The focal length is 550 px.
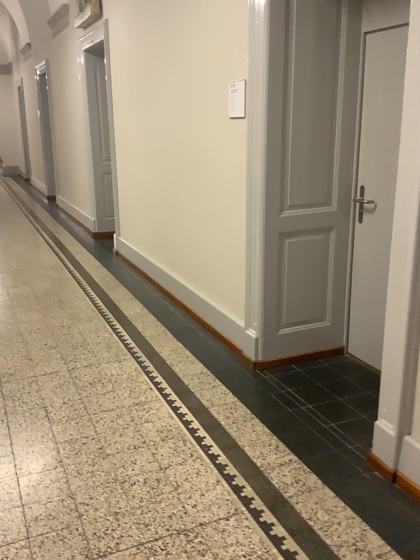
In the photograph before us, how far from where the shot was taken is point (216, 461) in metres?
2.54

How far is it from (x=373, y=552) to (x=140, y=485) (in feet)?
3.14

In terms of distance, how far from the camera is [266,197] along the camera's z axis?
320 centimetres

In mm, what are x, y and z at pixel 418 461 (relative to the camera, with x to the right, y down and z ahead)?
(833, 727, 2264)

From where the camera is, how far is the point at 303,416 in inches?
115

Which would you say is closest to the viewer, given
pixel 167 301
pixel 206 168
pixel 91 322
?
pixel 206 168

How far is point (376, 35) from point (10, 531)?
302 cm

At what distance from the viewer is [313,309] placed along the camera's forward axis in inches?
141

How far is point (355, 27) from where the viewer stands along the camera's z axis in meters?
3.10

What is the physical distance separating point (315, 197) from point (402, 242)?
127 centimetres

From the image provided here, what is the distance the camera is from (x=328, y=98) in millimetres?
3216

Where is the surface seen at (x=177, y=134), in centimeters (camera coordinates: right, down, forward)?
(-26, -115, 436)

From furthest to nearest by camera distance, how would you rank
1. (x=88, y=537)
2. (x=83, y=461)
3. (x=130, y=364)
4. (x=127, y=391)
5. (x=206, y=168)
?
(x=206, y=168)
(x=130, y=364)
(x=127, y=391)
(x=83, y=461)
(x=88, y=537)

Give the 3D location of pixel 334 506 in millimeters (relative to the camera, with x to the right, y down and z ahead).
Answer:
(496, 903, 2253)

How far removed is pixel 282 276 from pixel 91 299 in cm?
199

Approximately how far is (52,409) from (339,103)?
2.37m

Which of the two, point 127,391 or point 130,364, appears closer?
point 127,391

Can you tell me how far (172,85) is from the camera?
4339 millimetres

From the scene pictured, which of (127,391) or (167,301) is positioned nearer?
(127,391)

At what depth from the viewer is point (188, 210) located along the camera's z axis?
435cm

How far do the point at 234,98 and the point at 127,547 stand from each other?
8.31 ft

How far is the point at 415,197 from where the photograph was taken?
205 cm

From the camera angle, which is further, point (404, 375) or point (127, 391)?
point (127, 391)
